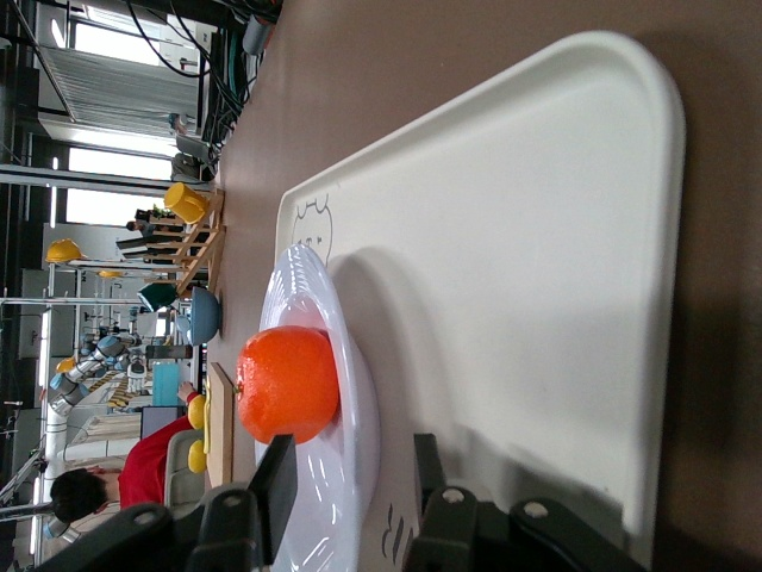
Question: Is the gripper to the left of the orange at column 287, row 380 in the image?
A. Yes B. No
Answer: B.

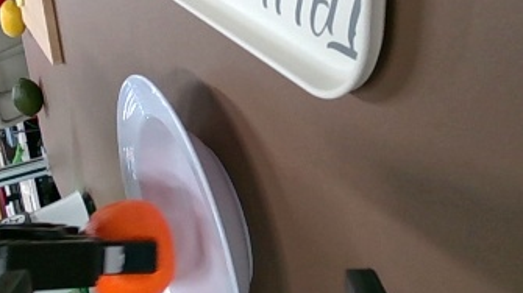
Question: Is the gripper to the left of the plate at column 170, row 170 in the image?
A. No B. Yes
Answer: A.

